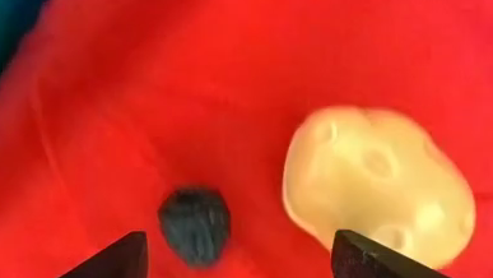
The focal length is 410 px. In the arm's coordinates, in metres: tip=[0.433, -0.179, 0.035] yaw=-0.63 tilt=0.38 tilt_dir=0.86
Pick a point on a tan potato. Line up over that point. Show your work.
Tan potato: pixel (378, 185)
Going straight down, the gripper lands at: (218, 236)
Gap right in the picture ≈ 0.043 m
Gap up in the picture ≈ 0.016 m
Picture right, in the arm's axes = (cos(yaw), sin(yaw)) = (cos(-0.63), sin(-0.63)) = (0.808, -0.589)
Picture up, in the arm's axes = (-sin(yaw), cos(yaw)) = (0.589, 0.808)
Move = gap right × picture right + gap up × picture up = 0.043 × (0.808, -0.589) + 0.016 × (0.589, 0.808) = (0.044, -0.012) m
Goal = tip + move = (0.433, -0.179) + (0.044, -0.012) = (0.477, -0.191) m
Distance to move = √(0.044² + (-0.012)²) = 0.046 m
Already lined up (within 0.02 m)? 0.046 ≥ 0.02, so no
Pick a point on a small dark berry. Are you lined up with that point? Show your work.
Small dark berry: pixel (196, 223)
Going straight down, the gripper lands at: (218, 236)
Gap right in the picture ≈ -0.007 m
Gap up in the picture ≈ 0.005 m
Picture right, in the arm's axes = (cos(yaw), sin(yaw)) = (cos(-0.63), sin(-0.63)) = (0.808, -0.589)
Picture up, in the arm's axes = (-sin(yaw), cos(yaw)) = (0.589, 0.808)
Move = gap right × picture right + gap up × picture up = -0.007 × (0.808, -0.589) + 0.005 × (0.589, 0.808) = (-0.003, 0.008) m
Goal = tip + move = (0.433, -0.179) + (-0.003, 0.008) = (0.430, -0.171) m
Distance to move = √((-0.003)² + 0.008²) = 0.009 m
Lined up (within 0.02 m)? 0.009 < 0.02, so yes
